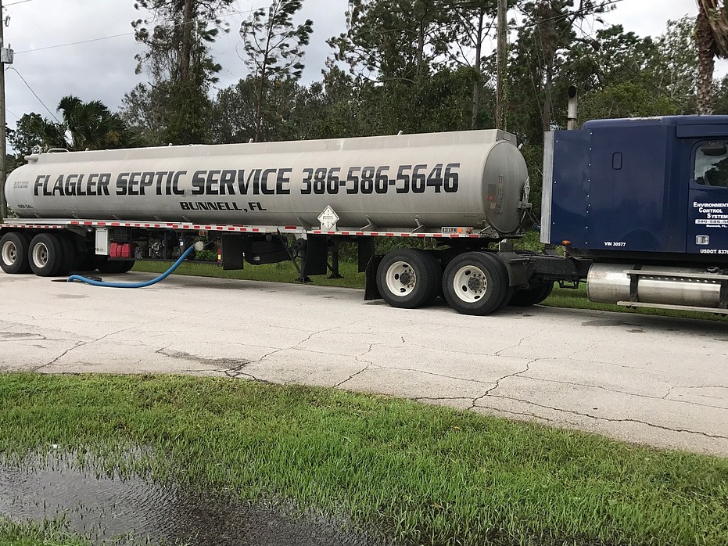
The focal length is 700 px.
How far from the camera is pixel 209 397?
601cm

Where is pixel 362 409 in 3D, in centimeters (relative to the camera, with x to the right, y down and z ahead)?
(-1, 111, 569)

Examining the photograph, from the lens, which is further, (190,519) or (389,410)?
(389,410)

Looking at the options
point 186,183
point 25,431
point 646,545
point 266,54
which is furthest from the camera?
point 266,54

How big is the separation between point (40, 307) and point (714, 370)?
10285 mm

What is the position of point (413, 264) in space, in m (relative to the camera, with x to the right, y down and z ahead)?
(0.88, -0.15, 12.42)

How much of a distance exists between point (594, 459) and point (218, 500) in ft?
7.88

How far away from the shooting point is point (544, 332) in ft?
33.0

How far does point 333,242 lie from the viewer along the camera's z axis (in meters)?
14.7

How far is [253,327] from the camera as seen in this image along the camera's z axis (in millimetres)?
10085

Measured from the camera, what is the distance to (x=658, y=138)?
1021cm

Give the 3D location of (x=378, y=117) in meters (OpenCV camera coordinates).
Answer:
(0.47, -5.21, 23.32)

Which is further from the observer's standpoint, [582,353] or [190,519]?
[582,353]

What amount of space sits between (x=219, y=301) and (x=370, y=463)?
8.81 metres

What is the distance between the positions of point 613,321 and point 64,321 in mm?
8502

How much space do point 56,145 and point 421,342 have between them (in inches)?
881

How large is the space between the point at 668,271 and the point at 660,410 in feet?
15.8

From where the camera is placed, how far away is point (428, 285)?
1228 centimetres

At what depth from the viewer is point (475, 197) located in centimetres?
1164

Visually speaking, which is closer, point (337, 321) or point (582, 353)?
point (582, 353)

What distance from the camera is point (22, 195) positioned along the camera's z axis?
18422 millimetres

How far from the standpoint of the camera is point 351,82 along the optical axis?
38827 mm

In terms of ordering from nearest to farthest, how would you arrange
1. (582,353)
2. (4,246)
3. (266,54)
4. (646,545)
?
(646,545) < (582,353) < (4,246) < (266,54)
